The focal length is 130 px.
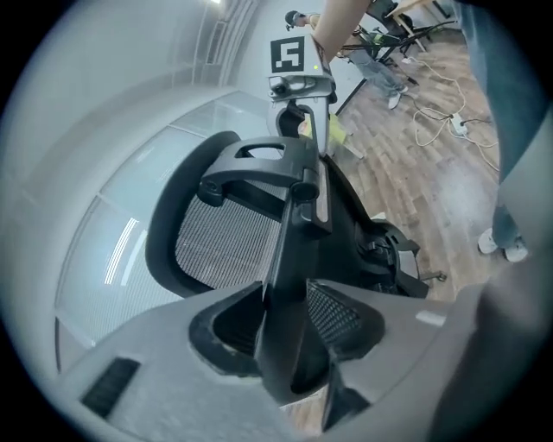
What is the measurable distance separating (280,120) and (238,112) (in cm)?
215.3

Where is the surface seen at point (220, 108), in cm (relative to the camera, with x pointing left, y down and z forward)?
(87.6, -168.3, 151.1)

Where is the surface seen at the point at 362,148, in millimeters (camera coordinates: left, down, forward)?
(-1112, -944, 1435)

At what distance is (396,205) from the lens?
0.847 meters

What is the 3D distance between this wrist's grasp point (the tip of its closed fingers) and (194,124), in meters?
1.899

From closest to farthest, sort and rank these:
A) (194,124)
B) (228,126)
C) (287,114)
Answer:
(287,114) < (194,124) < (228,126)

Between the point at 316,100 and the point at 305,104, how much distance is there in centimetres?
1.9

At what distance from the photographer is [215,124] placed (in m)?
1.328

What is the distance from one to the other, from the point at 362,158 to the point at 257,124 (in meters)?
1.537

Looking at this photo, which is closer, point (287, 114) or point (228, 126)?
point (287, 114)

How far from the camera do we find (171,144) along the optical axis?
97.6 cm

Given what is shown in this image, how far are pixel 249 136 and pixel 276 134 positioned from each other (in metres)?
1.597

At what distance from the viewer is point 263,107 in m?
2.020

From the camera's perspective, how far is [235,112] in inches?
62.95

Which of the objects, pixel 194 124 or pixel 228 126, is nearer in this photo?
pixel 194 124

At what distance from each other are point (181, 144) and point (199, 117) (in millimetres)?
596

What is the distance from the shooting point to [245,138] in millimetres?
1432

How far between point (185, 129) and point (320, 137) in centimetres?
169.4

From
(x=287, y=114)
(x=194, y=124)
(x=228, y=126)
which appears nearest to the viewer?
(x=287, y=114)

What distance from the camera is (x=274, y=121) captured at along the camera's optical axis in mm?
199

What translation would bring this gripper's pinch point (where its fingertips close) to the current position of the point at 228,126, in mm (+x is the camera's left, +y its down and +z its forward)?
(655, -1254, 1294)

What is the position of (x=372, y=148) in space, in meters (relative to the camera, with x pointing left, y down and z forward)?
(-1.130, -0.864, 1.251)

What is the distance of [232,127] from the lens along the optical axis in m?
1.428

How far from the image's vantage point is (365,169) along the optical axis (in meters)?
1.297
